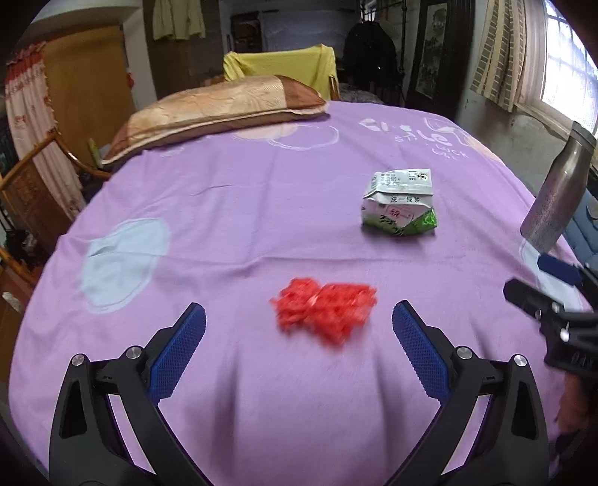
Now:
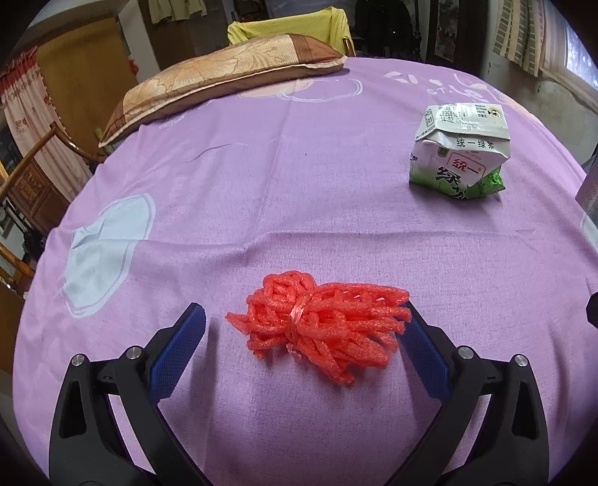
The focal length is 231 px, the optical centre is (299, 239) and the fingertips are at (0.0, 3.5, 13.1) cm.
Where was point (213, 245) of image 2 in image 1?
[223, 262]
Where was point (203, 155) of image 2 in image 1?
[207, 191]
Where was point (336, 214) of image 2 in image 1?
[308, 245]
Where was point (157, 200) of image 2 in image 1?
[171, 224]
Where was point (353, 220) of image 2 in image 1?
[319, 249]
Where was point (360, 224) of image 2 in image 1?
[323, 253]
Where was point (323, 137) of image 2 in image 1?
[302, 185]
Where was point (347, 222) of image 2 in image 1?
[315, 251]
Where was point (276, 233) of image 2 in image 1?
[267, 257]
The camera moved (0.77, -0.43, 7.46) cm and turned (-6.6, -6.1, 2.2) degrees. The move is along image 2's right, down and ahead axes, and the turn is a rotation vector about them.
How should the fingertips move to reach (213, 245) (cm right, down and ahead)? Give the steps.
In image 1: (223, 262)
Lens distortion: small
Corrected for the turn = (223, 262) rotated by (6.6, 6.1, -2.2) degrees = (250, 237)
Parallax in x = 250 − 213 = 37 px
Pixels from centre = 250 − 299 = -49 px
Depth = (focal length × move right − pixels from centre × move ahead) / parallax = (231 × 0.77 − (-49) × 7.46) / 37 = (177.87 − (-365.54)) / 37 = 543.41 / 37 = 14.7 cm
Right of the camera ≈ -5.8 cm
Down from the camera ≈ 0.3 cm
From the fingertips = (right, down, depth) − fingertips = (-5.8, 0.3, 14.7) − (0.0, 3.5, 13.1) = (-5.8, -3.2, 1.6) cm
Between the fingers? no
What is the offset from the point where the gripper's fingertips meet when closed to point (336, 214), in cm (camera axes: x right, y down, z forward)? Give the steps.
In image 1: (308, 245)
Lens distortion: small
Corrected for the turn = (308, 245) rotated by (6.6, 6.1, -2.2) degrees = (333, 217)
Parallax in x = 333 − 336 = -3 px, too small to triangulate
Depth by eye ≈ 15.3 cm
Right of the camera = (x − centre x) × depth / focal length = (336 − 299) × 15.3 / 231 = 2.5 cm
Down from the camera = (y − centre y) × depth / focal length = (214 − 239) × 15.3 / 231 = -1.7 cm
From the fingertips = (right, down, depth) − fingertips = (2.5, -1.7, 15.3) − (0.0, 3.5, 13.1) = (2.5, -5.2, 2.2) cm
Between the fingers? no
